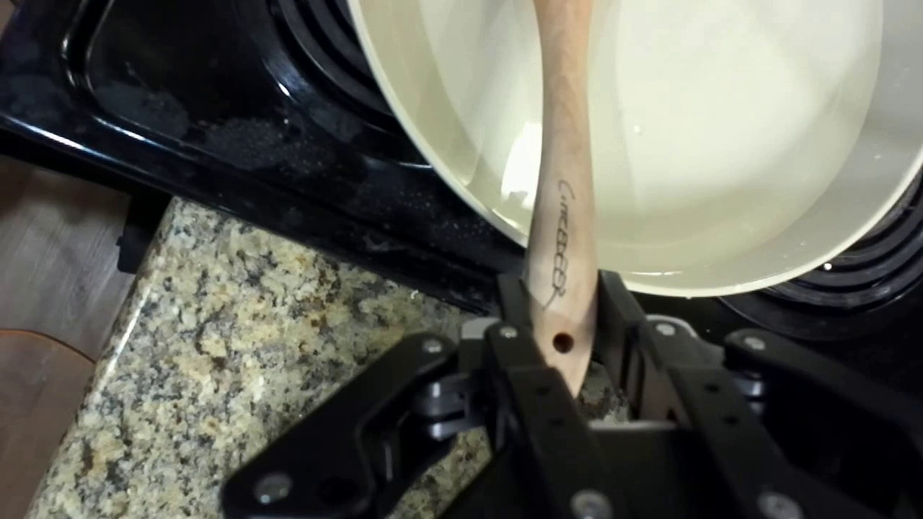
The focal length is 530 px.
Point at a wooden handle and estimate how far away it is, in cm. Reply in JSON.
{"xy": [562, 274], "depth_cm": 16.6}
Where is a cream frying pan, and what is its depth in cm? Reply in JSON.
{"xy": [758, 98], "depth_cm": 27.5}
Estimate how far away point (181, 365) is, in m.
0.283
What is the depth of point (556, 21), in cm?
19.4
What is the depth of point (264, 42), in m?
0.239
